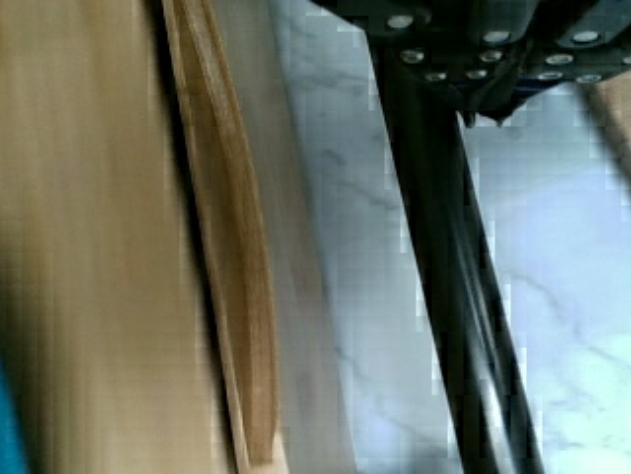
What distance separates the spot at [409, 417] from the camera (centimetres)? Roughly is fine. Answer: 24 centimetres
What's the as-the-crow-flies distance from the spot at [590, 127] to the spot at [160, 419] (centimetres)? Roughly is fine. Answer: 20 centimetres
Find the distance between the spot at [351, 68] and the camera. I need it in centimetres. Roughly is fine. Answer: 26 centimetres
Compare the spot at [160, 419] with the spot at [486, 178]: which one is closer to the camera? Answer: the spot at [160, 419]
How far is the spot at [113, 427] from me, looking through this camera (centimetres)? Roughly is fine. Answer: 14 centimetres
